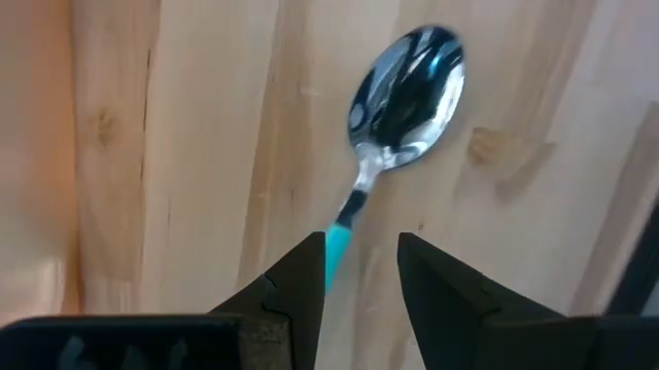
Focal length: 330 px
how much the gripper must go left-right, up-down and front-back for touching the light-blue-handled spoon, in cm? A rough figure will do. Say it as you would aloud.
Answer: two centimetres to the right; five centimetres up; four centimetres forward
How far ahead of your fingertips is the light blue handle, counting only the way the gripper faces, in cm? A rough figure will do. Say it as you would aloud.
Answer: three centimetres
